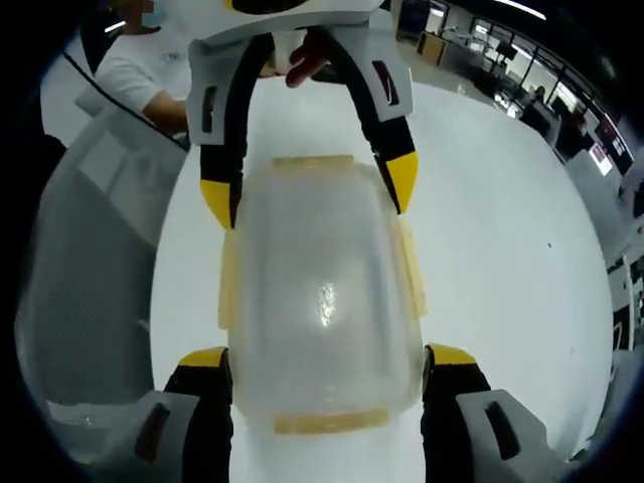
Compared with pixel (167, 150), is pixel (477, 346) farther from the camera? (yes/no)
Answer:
no
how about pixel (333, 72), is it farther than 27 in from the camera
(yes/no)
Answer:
no
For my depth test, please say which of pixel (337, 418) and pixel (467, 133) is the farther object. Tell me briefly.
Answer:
It's pixel (467, 133).
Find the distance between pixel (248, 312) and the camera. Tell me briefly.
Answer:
It's 5.1 in away.
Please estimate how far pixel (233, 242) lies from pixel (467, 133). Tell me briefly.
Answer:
It's about 17.7 in.
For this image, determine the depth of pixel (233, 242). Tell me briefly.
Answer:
Close to 5.7 in.
